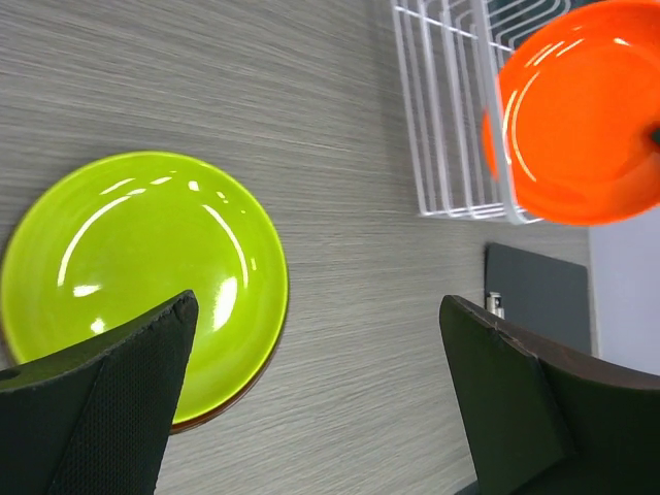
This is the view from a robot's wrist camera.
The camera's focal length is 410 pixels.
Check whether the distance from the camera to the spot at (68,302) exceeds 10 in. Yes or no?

no

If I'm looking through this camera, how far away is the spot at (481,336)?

4.4 in or so.

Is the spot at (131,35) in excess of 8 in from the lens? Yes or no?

yes

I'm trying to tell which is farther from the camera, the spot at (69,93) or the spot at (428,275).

Farther: the spot at (428,275)

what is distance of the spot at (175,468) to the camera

Around 9.5 in.

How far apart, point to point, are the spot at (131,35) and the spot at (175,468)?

Looks like 10.4 in.

